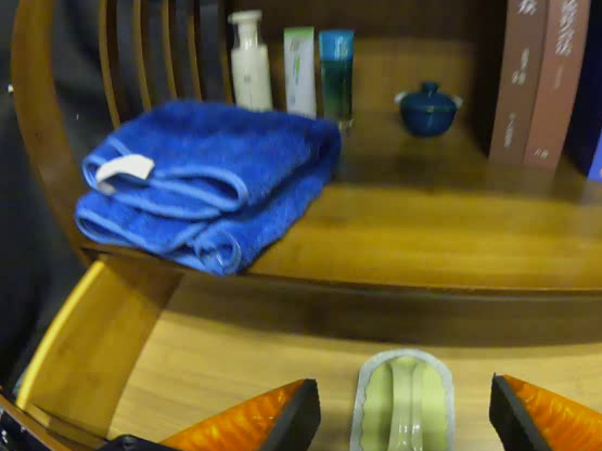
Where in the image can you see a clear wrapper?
(404, 417)

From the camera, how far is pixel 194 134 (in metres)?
0.281

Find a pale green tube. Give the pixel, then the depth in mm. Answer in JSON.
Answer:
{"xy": [297, 69], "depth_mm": 372}

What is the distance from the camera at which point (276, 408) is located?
0.382 ft

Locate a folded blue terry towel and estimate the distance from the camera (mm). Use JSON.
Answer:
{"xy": [210, 183], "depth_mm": 225}

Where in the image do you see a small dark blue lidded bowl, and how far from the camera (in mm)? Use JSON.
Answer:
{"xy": [427, 107], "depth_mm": 335}

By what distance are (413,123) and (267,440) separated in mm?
361

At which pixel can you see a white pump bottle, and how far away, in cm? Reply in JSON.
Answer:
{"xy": [251, 63], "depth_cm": 36.7}

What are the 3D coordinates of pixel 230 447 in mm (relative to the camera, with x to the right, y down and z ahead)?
(-28, 75, 88)

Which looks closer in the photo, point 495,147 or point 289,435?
point 289,435

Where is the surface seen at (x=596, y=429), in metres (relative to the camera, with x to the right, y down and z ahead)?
(0.082, 0.073, 0.061)

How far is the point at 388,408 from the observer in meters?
0.211

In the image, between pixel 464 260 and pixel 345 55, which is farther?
pixel 345 55

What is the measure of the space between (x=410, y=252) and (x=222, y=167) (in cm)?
13.3

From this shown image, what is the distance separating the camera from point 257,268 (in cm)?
22.4

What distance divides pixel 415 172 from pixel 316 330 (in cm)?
18.6

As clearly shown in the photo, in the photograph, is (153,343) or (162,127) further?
(153,343)

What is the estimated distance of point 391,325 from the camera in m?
0.297

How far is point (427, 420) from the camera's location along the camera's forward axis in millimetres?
198

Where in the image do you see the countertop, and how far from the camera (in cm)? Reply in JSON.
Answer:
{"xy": [464, 234], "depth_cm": 22.2}

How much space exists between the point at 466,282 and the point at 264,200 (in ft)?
0.472

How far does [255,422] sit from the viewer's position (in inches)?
4.15

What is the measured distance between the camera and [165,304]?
35.9cm
